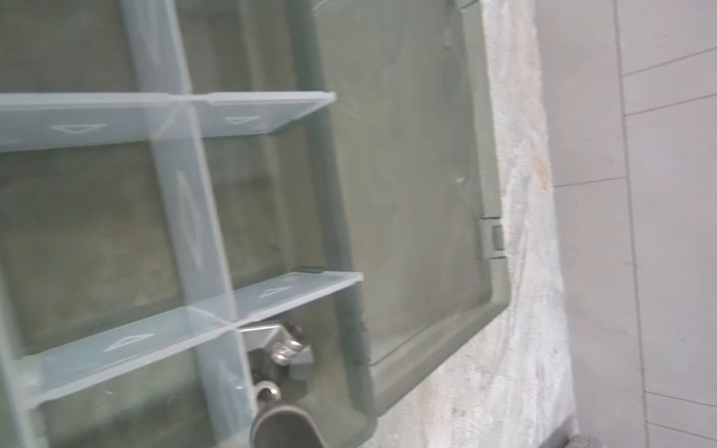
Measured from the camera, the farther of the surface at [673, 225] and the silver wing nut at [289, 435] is the surface at [673, 225].
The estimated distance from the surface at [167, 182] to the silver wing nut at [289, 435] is 12 cm.
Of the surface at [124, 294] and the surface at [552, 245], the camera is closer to the surface at [124, 294].
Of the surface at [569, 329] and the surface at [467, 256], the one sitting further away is the surface at [569, 329].
